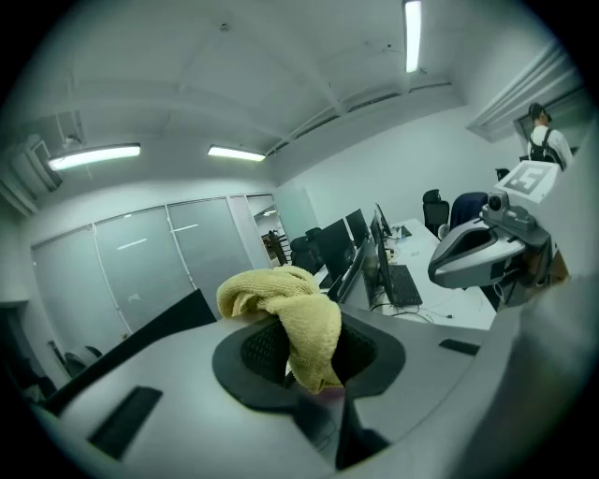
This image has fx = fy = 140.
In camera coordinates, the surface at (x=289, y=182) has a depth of 3.76 m.
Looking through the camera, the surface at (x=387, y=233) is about 1.44 m away.
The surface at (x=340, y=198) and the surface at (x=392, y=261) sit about 2.43 m from each other.
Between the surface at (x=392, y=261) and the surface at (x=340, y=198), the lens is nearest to the surface at (x=392, y=261).
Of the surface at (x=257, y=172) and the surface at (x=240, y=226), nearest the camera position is the surface at (x=240, y=226).
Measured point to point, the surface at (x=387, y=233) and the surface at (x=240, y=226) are 2.63 m apart.
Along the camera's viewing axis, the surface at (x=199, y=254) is 2.03 m out.
